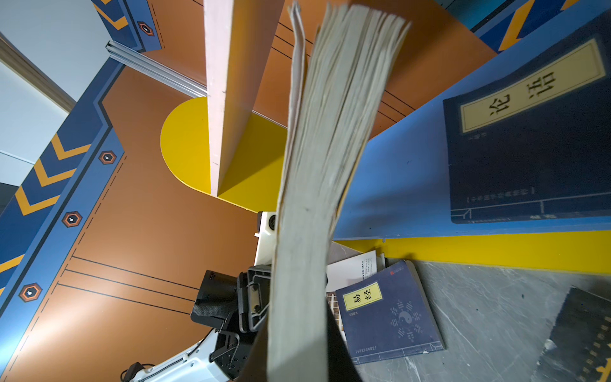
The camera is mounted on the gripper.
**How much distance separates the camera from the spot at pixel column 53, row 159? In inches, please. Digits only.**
25.9

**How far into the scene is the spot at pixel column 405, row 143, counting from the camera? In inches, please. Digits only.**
13.7

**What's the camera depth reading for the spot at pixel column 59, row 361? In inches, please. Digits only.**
23.2

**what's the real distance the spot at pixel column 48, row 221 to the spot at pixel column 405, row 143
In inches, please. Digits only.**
38.1

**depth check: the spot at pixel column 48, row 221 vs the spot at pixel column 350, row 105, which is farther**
spot at pixel column 48, row 221

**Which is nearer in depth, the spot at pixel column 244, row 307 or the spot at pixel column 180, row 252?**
spot at pixel column 244, row 307

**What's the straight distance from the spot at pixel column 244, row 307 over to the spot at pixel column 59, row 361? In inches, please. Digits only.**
29.4

